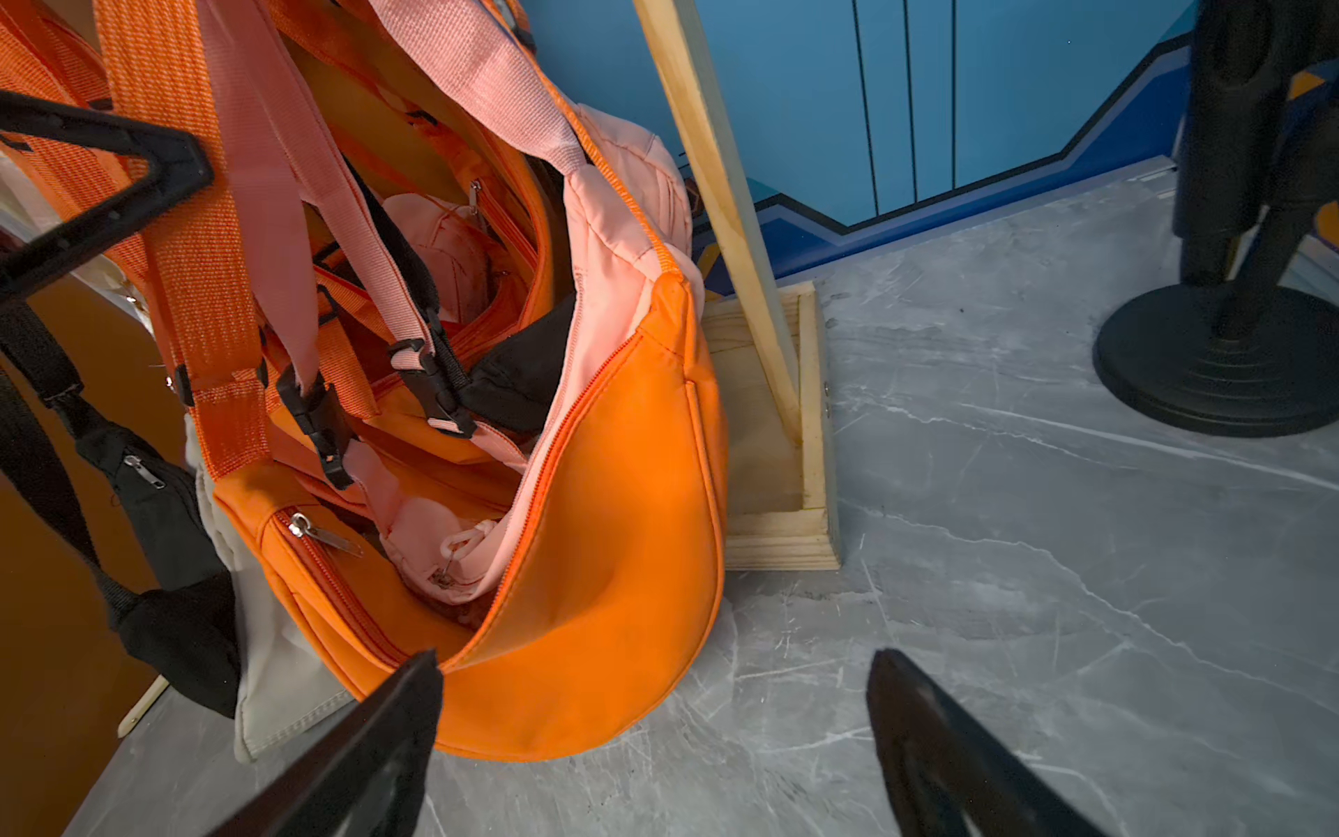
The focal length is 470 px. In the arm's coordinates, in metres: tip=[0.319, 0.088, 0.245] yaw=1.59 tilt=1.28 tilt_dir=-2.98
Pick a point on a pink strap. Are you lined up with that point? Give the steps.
Pink strap: pixel (453, 39)
Where the gripper would land if it went straight down: (845, 821)
Error right in the image: about -0.057 m
Error up in the image: about 0.220 m
Image right, in the arm's axes = (cos(yaw), sin(yaw)) = (cos(1.59), sin(1.59)) = (-0.019, 1.000)
Image up, in the arm's axes = (-sin(yaw), cos(yaw)) = (-1.000, -0.019)
Move = error right * image right + error up * image up = -0.057 * (-0.019, 1.000) + 0.220 * (-1.000, -0.019) = (-0.219, -0.061) m
New position = tip + move = (0.319, 0.088) + (-0.219, -0.061) = (0.100, 0.027) m
Distance to move = sqrt((-0.219)^2 + (-0.061)^2) = 0.227 m
Lined up (within 0.02 m)? 0.227 >= 0.02, so no
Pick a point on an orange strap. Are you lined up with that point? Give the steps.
Orange strap: pixel (150, 30)
Where the gripper would land if it went straight down: (845, 821)
Error right in the image: about -0.117 m
Error up in the image: about 0.152 m
Image right, in the arm's axes = (cos(yaw), sin(yaw)) = (cos(1.59), sin(1.59)) = (-0.019, 1.000)
Image up, in the arm's axes = (-sin(yaw), cos(yaw)) = (-1.000, -0.019)
Move = error right * image right + error up * image up = -0.117 * (-0.019, 1.000) + 0.152 * (-1.000, -0.019) = (-0.150, -0.120) m
New position = tip + move = (0.319, 0.088) + (-0.150, -0.120) = (0.169, -0.032) m
Distance to move = sqrt((-0.150)^2 + (-0.120)^2) = 0.192 m
Lined up (within 0.02 m)? 0.192 >= 0.02, so no
